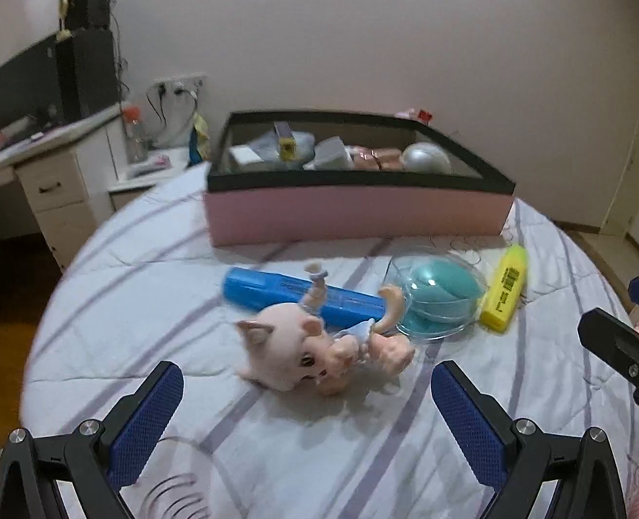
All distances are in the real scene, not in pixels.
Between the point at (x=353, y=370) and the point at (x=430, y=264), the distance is 8.3cm.
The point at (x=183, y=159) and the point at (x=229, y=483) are 124.0cm apart.
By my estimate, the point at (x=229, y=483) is 9.3cm from the camera.
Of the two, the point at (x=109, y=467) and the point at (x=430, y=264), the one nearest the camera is the point at (x=109, y=467).
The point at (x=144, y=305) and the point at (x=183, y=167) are 104.0cm apart.
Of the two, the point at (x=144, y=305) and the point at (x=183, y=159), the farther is the point at (x=183, y=159).
